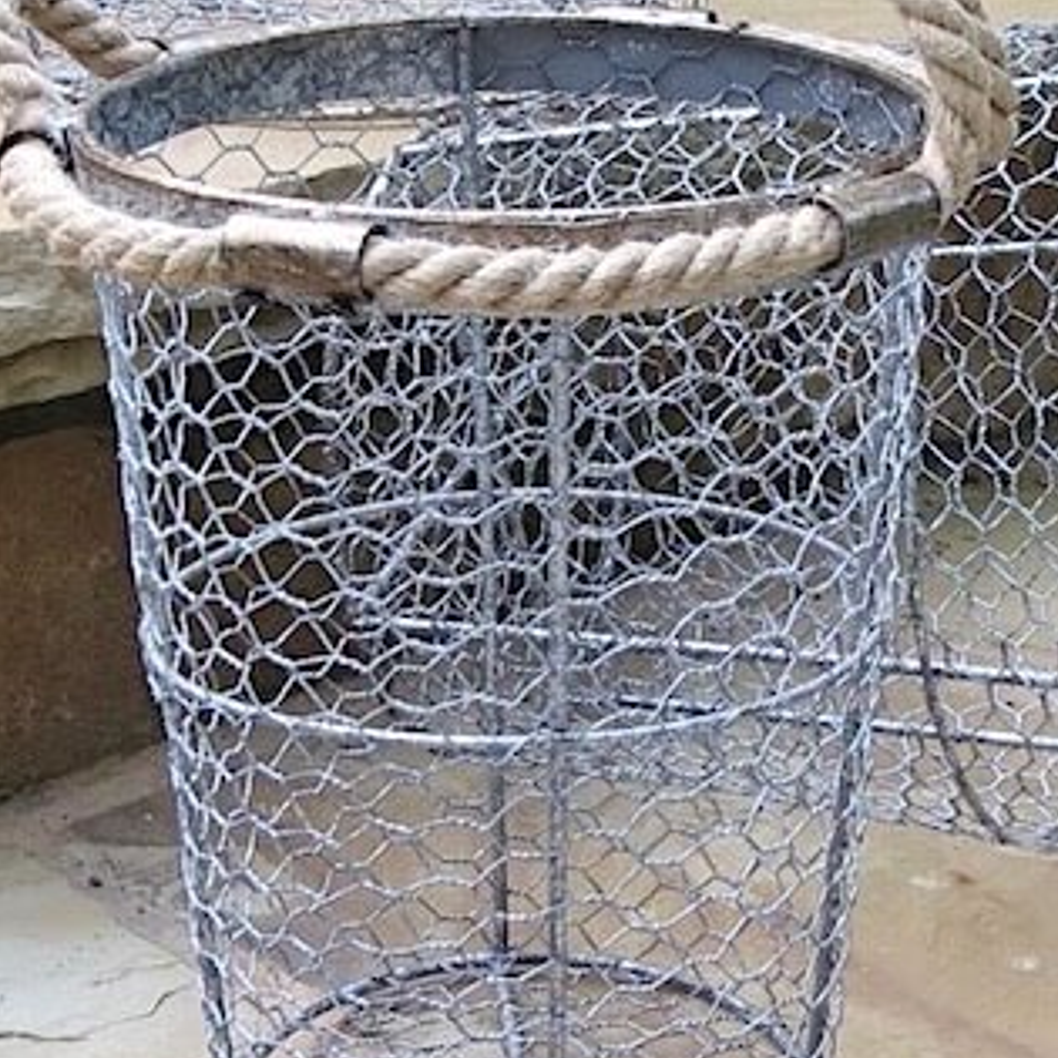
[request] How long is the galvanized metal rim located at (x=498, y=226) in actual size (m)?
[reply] 0.30 meters.
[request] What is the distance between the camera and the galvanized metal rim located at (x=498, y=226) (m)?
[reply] 1.49 meters.
